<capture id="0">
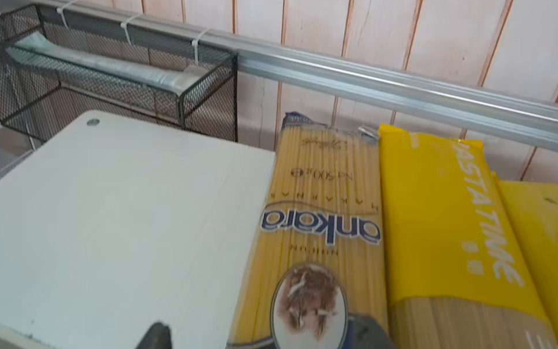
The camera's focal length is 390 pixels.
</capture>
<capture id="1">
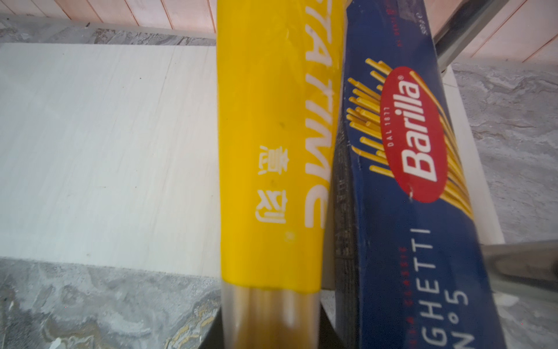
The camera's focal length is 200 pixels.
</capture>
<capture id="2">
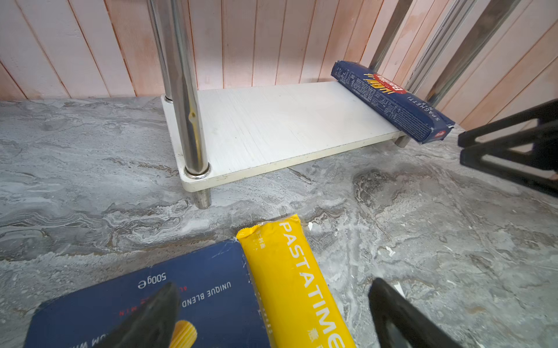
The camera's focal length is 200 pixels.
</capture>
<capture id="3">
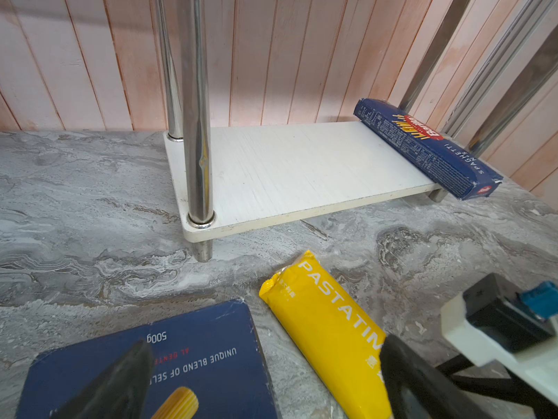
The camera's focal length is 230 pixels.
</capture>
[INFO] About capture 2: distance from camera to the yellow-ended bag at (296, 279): 20.7 cm
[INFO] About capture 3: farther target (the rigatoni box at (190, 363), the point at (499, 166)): The point at (499, 166)
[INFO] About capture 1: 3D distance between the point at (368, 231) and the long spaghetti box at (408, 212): 2.1 cm
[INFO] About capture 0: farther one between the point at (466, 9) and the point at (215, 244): The point at (466, 9)
